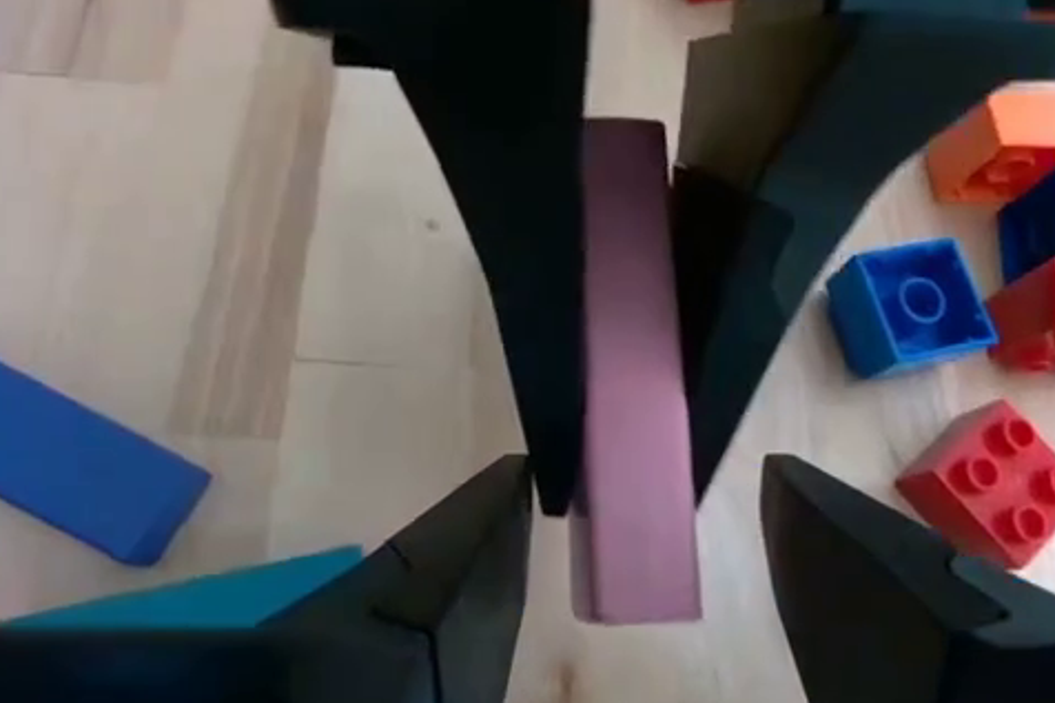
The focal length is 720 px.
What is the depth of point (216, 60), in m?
0.210
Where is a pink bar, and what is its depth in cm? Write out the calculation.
Location: (634, 506)
Edges: (611, 121), (638, 622)
Span in the image = sqrt((638 - 611)^2 + (622 - 121)^2) = 502 px
Real span: about 6.9 cm
Depth = focal length * real span / span in the image = 720 * 6.9 / 502 = 9.9 cm
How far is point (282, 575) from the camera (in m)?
0.154
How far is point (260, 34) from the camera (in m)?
0.215
